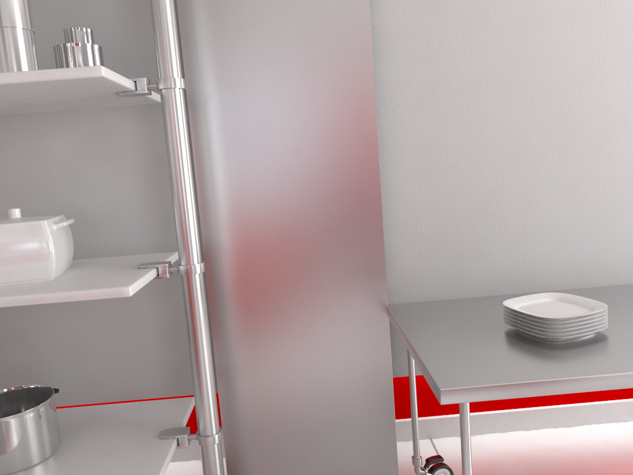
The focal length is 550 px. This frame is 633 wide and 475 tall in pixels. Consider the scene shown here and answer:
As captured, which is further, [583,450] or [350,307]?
[583,450]

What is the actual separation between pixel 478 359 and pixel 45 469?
3.89 ft

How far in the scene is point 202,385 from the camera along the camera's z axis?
158cm

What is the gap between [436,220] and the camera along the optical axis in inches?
74.4

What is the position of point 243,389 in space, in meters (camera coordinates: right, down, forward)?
(-0.25, 0.52, 1.87)

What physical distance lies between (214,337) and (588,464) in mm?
1454

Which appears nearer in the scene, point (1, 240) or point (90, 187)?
point (1, 240)

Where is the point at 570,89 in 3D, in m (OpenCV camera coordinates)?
(0.85, -0.50, 1.85)

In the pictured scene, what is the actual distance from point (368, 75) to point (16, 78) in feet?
3.28

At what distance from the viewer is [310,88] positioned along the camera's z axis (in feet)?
5.74

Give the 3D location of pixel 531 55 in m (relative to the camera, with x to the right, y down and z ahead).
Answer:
(0.72, -0.61, 1.83)

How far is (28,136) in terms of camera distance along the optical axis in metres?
1.81

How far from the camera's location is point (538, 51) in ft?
5.99

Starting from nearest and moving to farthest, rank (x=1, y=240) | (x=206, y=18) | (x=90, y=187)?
(x=1, y=240) → (x=206, y=18) → (x=90, y=187)

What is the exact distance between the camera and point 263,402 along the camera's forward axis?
1.88 m

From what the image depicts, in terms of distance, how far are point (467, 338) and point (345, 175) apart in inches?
25.5

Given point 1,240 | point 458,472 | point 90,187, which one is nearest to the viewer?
point 1,240

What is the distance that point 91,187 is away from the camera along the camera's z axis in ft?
6.02

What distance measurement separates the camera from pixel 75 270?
1.60m

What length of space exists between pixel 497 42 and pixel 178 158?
111cm

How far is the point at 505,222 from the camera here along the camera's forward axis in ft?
6.23

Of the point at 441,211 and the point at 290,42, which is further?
the point at 441,211

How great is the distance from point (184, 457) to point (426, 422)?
102 centimetres
